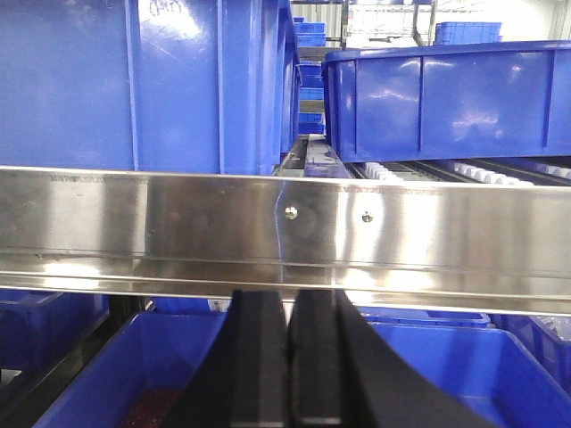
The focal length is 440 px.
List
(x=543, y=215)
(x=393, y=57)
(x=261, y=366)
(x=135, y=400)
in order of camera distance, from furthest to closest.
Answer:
(x=135, y=400) → (x=393, y=57) → (x=543, y=215) → (x=261, y=366)

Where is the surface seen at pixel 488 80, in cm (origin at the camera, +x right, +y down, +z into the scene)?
(32.0, -18.5, 70.5)

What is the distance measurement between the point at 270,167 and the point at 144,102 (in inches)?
4.70

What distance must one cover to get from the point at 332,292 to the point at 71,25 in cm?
31.8

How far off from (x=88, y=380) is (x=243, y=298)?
76.4 centimetres

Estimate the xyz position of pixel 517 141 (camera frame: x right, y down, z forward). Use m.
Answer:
(0.379, -0.092, 0.731)

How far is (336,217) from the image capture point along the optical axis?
0.34 metres

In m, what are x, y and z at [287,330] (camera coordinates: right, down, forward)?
(0.000, 0.029, 0.096)

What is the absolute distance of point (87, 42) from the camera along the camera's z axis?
0.34 metres

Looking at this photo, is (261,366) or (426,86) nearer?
(261,366)

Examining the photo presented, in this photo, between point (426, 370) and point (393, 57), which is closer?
point (393, 57)

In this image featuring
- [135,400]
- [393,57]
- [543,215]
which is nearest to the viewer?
[543,215]

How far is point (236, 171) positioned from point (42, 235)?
16.3 cm

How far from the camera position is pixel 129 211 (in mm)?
348

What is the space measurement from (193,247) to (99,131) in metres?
0.12

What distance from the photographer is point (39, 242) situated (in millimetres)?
358

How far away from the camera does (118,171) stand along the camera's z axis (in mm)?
344

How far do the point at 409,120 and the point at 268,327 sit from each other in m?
0.68

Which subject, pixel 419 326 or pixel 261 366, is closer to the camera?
pixel 261 366

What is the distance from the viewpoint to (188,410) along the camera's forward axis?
7.3cm

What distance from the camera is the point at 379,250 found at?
1.130 ft

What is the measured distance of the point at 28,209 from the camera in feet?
1.15

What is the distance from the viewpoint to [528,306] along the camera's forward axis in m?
0.35
